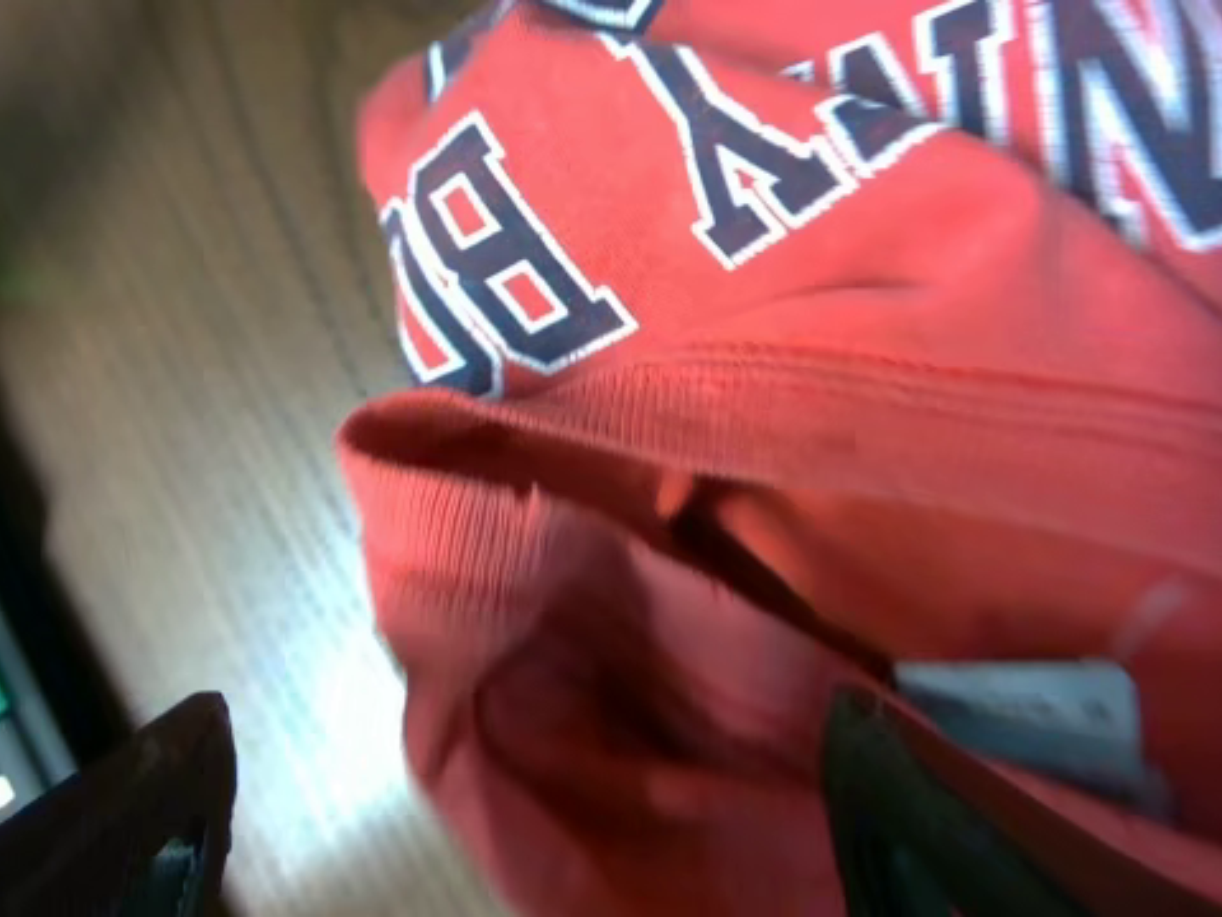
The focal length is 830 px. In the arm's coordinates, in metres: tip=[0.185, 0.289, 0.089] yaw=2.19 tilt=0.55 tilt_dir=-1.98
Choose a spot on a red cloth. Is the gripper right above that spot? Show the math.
Red cloth: pixel (927, 357)
Going straight down, the gripper lands at: (577, 700)
Error right in the picture ≈ 0.048 m
Error up in the picture ≈ 0.048 m
Picture right, in the arm's axes = (cos(yaw), sin(yaw)) = (cos(2.19), sin(2.19)) = (-0.580, 0.814)
Picture up, in the arm's axes = (-sin(yaw), cos(yaw)) = (-0.814, -0.580)
Move = error right × picture right + error up × picture up = 0.048 × (-0.580, 0.814) + 0.048 × (-0.814, -0.580) = (-0.067, 0.011) m
Target = tip + move = (0.185, 0.289) + (-0.067, 0.011) = (0.118, 0.300) m
Distance to move = √((-0.067)² + 0.011²) = 0.068 m
Lined up (within 0.02 m)? 0.068 ≥ 0.02, so no
